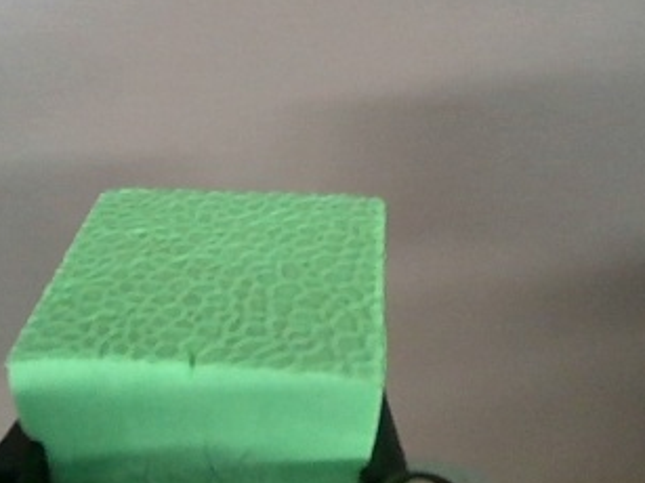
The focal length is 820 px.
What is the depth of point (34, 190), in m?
0.303
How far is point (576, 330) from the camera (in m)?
0.316
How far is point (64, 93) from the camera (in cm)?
29.5
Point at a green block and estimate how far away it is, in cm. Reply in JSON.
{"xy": [198, 362], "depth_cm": 12.3}
